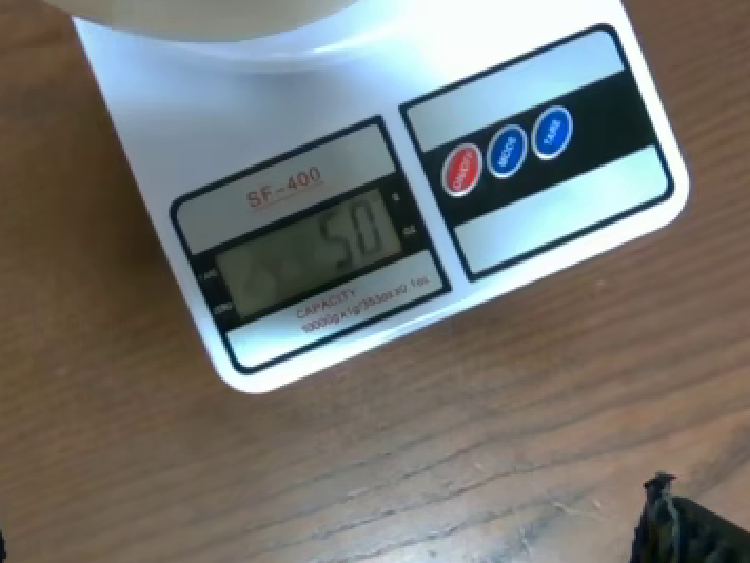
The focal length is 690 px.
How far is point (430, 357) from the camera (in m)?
0.21
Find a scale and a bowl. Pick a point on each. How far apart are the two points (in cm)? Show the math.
Scale: pixel (405, 154), depth ≈ 19.8 cm
Bowl: pixel (245, 1), depth ≈ 13.0 cm
Gap across the image ≈ 4.2 cm
Depth gap = 19.8 - 13.0 = 6.8 cm
Total distance = √(gap across the image² + depth gap²) = √(4.2² + 6.8²) = 8.0 cm
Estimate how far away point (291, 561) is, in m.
0.21
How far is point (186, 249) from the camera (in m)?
0.20
